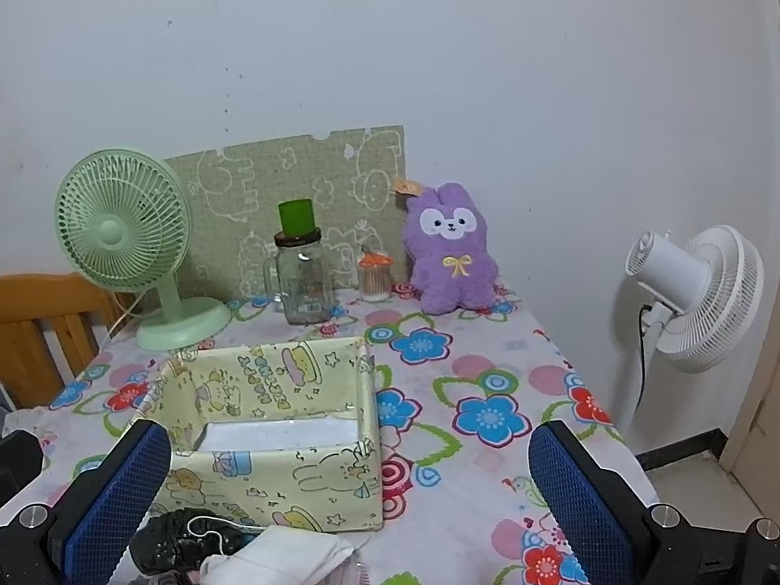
If you subtract the horizontal image position of the purple plush from that of the white fan, measured from the left edge, is the result positive?
yes
Measuring x from the photo's centre, increasing to the right, is the white fan's horizontal error positive or negative?
positive
